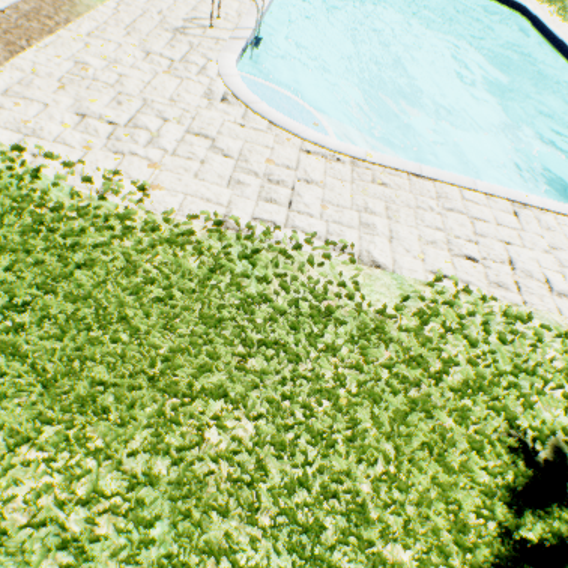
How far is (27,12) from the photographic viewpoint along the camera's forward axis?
26.4ft

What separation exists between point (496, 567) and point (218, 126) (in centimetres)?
583

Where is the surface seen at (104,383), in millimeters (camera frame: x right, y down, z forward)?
(-1270, 712, 3408)

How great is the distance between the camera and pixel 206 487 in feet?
9.87

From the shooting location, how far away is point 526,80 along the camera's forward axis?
19.1m

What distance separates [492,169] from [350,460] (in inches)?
481

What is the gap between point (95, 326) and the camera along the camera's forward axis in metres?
3.71

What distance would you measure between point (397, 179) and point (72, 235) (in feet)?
14.1

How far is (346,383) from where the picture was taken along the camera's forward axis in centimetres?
382

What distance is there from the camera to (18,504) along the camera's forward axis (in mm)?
2753

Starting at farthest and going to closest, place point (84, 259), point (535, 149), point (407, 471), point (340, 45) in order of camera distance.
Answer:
1. point (340, 45)
2. point (535, 149)
3. point (84, 259)
4. point (407, 471)

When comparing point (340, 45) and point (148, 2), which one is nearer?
point (148, 2)

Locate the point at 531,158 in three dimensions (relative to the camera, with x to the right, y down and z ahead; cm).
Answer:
(766, -387, 1489)

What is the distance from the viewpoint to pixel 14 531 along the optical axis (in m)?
2.63

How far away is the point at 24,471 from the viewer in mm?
2876

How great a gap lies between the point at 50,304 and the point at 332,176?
12.8 feet

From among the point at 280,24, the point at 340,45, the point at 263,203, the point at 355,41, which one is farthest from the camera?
the point at 355,41

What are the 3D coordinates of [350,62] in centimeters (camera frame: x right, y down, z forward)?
(256, -844, 1866)

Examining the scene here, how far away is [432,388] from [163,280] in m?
2.50

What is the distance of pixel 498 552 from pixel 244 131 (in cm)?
565

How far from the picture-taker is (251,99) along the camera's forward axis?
743 cm

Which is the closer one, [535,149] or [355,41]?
[535,149]

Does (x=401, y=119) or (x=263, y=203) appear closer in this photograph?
(x=263, y=203)
